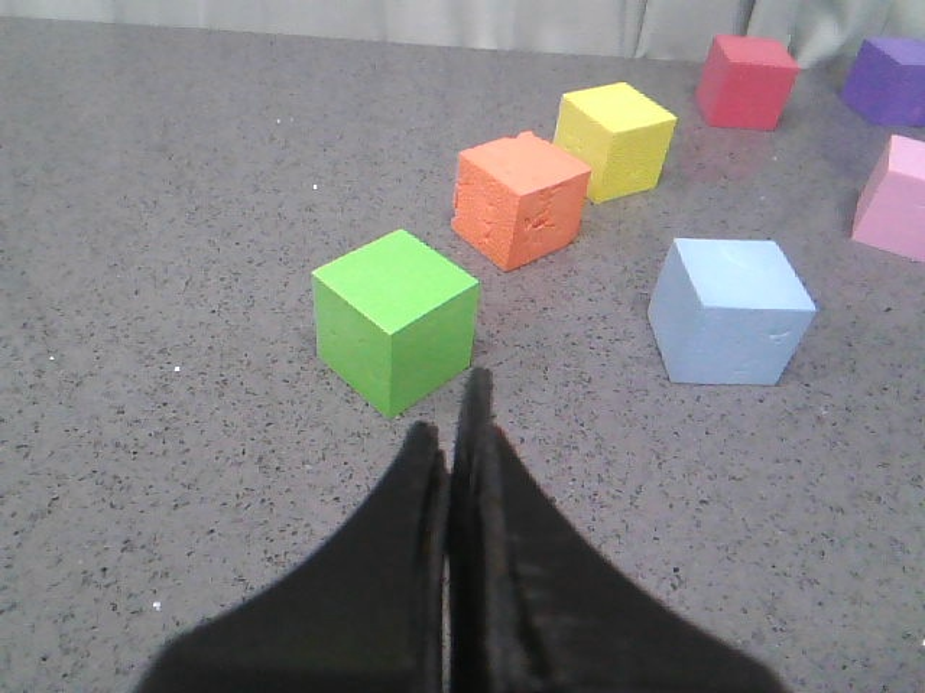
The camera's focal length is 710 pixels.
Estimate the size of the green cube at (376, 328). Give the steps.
Real size ≈ 8.8 cm
Edges: (327, 362), (463, 271)
Apparent size = √((463 − 327)² + (362 − 271)²) = 164 px
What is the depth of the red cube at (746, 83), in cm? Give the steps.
Real size ≈ 8.0 cm
Edges: (734, 126), (760, 37)
Apparent size = √((760 − 734)² + (126 − 37)²) = 93 px
Distance from the camera = focal length × real size ÷ apparent size = 710 × 8.0 ÷ 93 = 61.1 cm
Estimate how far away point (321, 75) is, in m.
0.646
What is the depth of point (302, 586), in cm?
7.0
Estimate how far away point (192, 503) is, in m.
0.318
